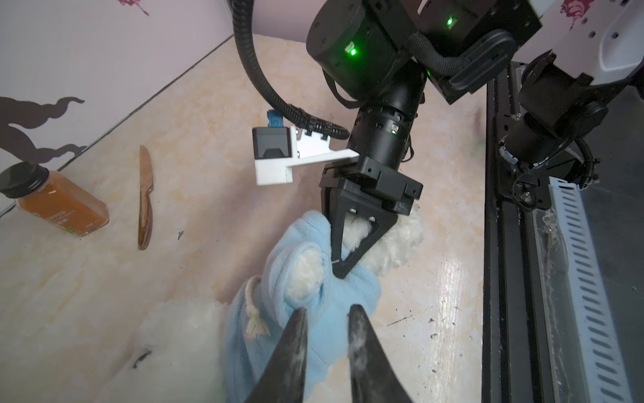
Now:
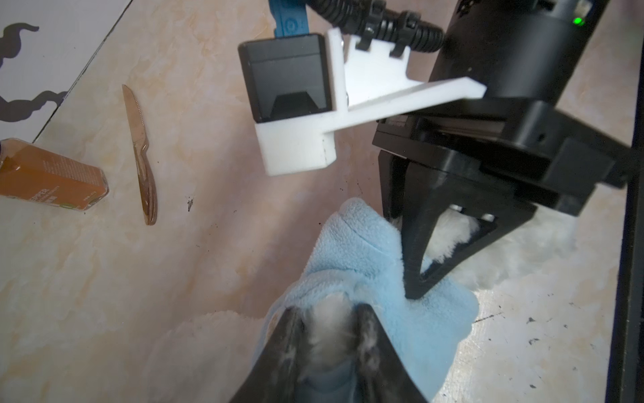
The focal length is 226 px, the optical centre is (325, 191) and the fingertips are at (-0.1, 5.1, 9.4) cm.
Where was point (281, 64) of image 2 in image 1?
[269, 137]
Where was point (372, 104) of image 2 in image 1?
[310, 157]
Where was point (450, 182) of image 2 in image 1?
[346, 194]
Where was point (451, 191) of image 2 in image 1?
[348, 200]
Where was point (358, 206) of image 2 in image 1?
[311, 211]
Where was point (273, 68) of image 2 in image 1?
[266, 137]
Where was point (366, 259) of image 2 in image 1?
[314, 238]
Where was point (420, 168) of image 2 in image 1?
[334, 189]
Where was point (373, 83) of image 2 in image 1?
[312, 149]
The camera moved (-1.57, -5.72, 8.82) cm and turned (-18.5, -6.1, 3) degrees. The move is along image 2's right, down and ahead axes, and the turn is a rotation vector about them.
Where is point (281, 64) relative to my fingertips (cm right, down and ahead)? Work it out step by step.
Same point in image 1: (269, 137)
Lens distortion: small, but non-square pixels can throw off triangulation
Estimated depth ≈ 7.9 cm
Right of the camera ≈ -1.6 cm
Down from the camera ≈ -4.1 cm
Offset = (right, down, depth) − fingertips = (-1.6, -4.1, 7.9) − (-0.1, 5.1, 9.4) = (-1.5, -9.2, -1.5) cm
If I closed now, would that point be between the fingertips? no
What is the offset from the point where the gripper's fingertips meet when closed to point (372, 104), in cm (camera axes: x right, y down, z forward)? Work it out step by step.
Same point in image 1: (310, 157)
Lens distortion: small
With the camera's turn undone = (310, 157) rotated by (18.5, 6.1, -3) degrees = (330, 76)
Shift in x = 330 − 372 = -42 px
Pixels from centre = 330 − 325 = 5 px
Depth = (focal length × move right − pixels from centre × move ahead) ÷ shift = (226 × (-1.57) − 5 × 8.82) ÷ (-42) = (-354.82 − 44.1) ÷ (-42) = -398.92 ÷ (-42) = 9.5 cm
Right of the camera ≈ 2.0 cm
Down from the camera ≈ -3.4 cm
Offset = (right, down, depth) − fingertips = (2.0, -3.4, 9.5) − (-0.1, 5.1, 9.4) = (2.1, -8.5, 0.1) cm
If I closed now, would that point be between the fingertips? no
